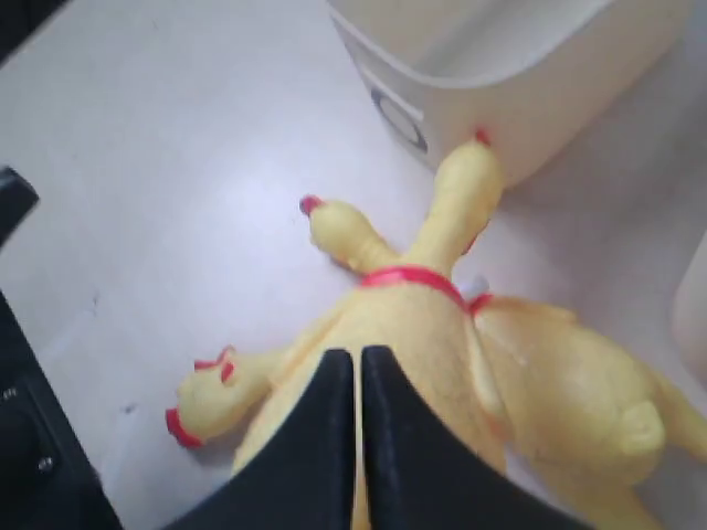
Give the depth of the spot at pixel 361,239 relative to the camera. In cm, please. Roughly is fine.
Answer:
around 38 cm
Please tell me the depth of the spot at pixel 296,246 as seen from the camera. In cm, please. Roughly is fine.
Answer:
around 45 cm
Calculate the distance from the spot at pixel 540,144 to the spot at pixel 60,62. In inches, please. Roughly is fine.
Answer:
around 22 in
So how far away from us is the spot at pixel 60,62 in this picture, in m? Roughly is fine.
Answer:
around 0.64 m
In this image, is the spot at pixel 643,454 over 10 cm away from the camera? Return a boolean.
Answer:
true
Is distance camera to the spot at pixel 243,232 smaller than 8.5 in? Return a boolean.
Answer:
false
